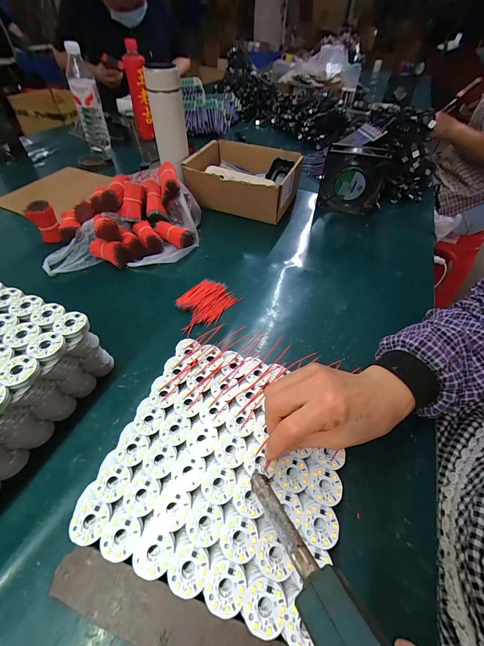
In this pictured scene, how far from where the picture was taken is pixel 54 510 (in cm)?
24.9

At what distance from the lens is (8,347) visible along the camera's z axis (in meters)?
0.261

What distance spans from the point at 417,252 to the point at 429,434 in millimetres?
360

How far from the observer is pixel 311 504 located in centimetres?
24.4

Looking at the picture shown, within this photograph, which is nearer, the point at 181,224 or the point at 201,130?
the point at 181,224

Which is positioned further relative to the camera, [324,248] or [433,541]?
[324,248]

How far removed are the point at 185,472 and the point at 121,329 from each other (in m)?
0.222

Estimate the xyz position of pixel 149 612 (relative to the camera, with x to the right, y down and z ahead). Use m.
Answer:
(-0.067, 0.209, 0.199)

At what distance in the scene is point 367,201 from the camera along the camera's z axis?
22.70 inches

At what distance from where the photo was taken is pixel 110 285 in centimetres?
46.8

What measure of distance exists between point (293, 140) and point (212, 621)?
1147 millimetres

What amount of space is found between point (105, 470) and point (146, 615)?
113mm

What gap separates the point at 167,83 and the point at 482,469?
719 millimetres

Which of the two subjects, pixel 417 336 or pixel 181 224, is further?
pixel 181 224

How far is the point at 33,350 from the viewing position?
26.1 cm

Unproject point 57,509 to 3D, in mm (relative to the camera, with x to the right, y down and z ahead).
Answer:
(-167, 169, 249)

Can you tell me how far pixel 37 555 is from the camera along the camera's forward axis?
228mm

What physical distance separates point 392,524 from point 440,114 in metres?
1.256

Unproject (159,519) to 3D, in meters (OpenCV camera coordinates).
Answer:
(-0.071, 0.168, 0.235)

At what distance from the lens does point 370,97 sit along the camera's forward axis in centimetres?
129.9

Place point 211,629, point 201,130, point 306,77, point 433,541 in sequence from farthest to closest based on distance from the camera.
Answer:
point 306,77 > point 201,130 > point 433,541 > point 211,629

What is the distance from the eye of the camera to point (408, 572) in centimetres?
22.7

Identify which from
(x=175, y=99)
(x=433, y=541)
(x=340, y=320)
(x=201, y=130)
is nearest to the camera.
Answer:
(x=433, y=541)
